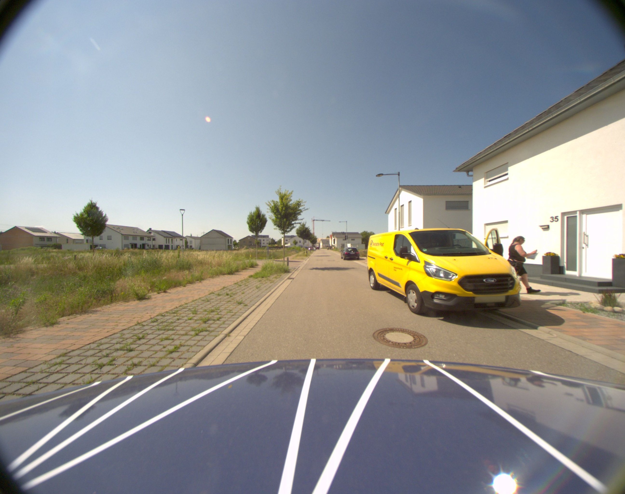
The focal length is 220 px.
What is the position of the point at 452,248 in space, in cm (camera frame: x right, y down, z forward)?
(384, -4, 609)

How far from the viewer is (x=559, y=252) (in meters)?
7.83

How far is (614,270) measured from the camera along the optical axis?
241 inches

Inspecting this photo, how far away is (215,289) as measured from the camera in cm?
865

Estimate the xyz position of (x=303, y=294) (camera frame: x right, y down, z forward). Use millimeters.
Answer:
(-359, 1640, 8061)

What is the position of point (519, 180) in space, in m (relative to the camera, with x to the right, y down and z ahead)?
(8.81, -2.97, 9.40)

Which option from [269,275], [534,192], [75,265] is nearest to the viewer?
[534,192]

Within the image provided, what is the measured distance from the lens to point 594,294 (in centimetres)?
597

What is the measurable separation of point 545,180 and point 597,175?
1598 millimetres

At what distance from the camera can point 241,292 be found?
8.15 m

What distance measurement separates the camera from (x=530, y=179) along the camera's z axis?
29.2ft

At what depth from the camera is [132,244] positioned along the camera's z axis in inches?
3083

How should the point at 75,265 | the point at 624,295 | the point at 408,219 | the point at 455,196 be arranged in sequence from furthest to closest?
the point at 408,219, the point at 455,196, the point at 75,265, the point at 624,295

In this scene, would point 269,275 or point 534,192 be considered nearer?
point 534,192

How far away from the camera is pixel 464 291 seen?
12.9ft

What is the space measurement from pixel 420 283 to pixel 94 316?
24.4 ft

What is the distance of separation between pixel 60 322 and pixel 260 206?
21.0 m

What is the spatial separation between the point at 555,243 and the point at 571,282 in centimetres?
166

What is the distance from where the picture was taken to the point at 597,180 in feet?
22.2

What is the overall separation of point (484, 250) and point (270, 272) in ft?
33.7

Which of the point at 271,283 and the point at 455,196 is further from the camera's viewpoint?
the point at 455,196

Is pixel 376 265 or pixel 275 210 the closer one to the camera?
pixel 376 265

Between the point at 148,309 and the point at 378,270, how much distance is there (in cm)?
666
